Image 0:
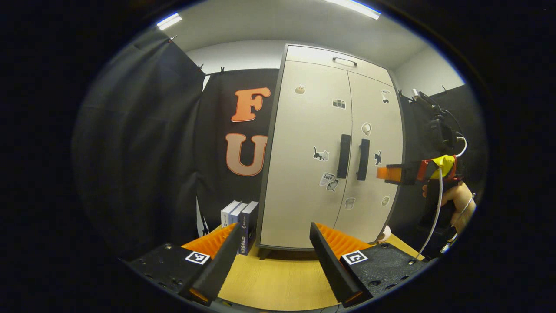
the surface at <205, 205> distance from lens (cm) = 98
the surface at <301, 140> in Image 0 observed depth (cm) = 42
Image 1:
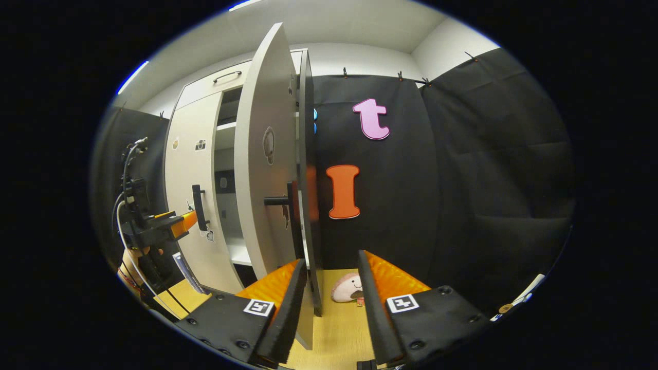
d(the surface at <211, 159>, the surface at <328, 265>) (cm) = 50
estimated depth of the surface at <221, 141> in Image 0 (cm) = 98
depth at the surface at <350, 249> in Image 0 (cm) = 8
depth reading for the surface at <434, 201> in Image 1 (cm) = 56
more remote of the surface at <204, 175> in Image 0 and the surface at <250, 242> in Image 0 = surface at <204, 175> in Image 0
